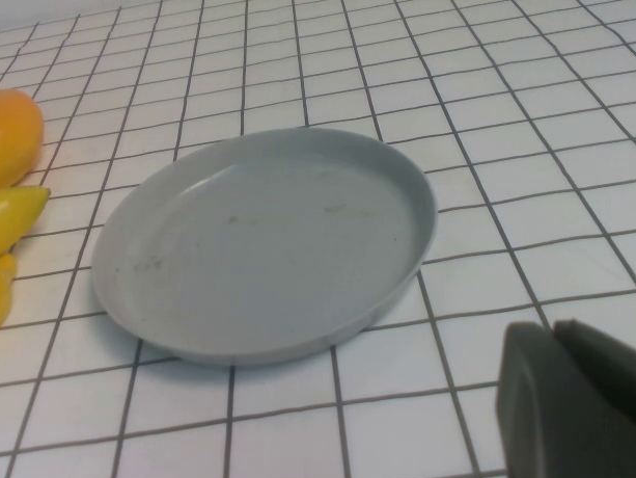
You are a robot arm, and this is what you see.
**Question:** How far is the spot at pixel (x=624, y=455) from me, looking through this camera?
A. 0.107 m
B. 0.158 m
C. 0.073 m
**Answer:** C.

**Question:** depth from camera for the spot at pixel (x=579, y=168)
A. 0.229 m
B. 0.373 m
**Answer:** B.

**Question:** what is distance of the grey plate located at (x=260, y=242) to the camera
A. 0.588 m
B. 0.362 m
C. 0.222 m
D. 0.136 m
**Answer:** B.

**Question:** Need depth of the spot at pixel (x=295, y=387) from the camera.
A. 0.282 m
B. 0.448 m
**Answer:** A.

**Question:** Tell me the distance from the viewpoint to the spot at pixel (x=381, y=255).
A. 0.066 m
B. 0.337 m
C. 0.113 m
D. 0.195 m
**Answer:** B.

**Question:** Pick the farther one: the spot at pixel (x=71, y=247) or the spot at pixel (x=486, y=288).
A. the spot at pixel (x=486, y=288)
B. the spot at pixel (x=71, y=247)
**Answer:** B.

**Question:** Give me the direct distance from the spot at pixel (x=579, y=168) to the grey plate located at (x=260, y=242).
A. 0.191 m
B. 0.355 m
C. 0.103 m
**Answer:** A.

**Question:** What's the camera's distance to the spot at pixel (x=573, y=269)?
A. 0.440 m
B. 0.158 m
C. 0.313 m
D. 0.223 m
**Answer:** C.

